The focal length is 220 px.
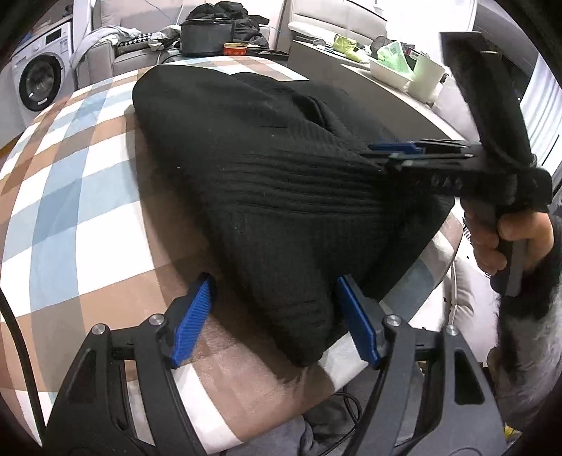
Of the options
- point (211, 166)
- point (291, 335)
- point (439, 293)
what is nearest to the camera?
point (291, 335)

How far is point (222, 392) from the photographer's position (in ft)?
0.30

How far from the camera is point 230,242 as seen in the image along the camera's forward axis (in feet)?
0.32

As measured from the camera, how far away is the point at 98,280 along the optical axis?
0.12 meters

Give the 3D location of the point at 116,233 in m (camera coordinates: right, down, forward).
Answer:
(-0.133, 0.010, 0.146)

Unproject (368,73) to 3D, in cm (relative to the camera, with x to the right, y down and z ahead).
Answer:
(28.4, -44.7, 50.0)

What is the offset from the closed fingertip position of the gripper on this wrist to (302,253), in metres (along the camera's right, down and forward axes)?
(0.013, -0.019, -0.027)

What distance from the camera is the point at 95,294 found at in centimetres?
11.2

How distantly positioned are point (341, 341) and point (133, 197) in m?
0.21

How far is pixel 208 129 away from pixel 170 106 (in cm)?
6.1

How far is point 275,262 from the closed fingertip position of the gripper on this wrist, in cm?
3.7

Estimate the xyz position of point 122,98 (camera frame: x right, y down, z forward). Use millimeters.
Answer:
(-294, -237, 290)

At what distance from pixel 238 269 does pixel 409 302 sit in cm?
14.5

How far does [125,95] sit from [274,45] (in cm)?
311.6

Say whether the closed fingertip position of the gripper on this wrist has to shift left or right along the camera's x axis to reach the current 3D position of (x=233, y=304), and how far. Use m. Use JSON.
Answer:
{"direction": "left", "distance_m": 0.026}

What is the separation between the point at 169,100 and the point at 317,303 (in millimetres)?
200

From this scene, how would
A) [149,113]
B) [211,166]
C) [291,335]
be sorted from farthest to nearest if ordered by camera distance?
[149,113]
[211,166]
[291,335]

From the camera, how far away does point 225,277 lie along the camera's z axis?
5.53 inches

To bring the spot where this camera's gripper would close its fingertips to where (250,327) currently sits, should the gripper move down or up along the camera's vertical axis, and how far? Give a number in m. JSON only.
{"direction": "down", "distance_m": 0.031}

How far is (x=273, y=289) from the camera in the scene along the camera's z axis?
0.308 ft

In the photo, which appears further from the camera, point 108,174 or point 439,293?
point 439,293

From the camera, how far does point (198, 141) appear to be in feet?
0.40

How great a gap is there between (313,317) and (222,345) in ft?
0.20

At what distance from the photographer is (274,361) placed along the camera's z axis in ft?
0.37

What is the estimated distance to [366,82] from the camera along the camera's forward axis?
0.45 meters

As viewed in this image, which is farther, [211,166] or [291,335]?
[211,166]

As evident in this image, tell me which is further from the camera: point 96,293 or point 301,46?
point 301,46
